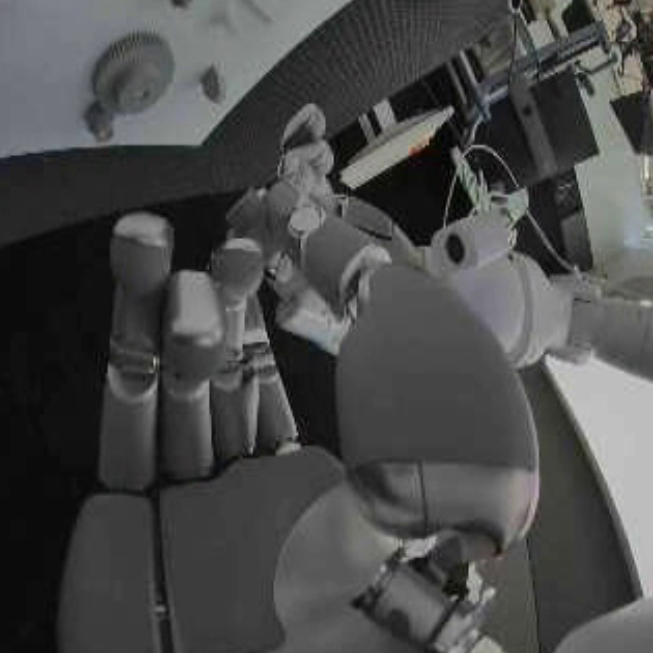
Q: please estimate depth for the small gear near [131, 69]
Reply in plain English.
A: Maybe 117 mm.
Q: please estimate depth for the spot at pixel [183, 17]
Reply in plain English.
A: Maybe 120 mm.
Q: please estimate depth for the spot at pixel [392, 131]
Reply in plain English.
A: Maybe 1138 mm.
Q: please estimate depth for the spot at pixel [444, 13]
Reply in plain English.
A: Maybe 280 mm.
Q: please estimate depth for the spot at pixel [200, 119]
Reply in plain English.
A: Maybe 248 mm.
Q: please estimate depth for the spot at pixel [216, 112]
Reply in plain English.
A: Maybe 256 mm.
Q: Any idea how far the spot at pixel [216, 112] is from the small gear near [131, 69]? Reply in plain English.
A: About 152 mm.
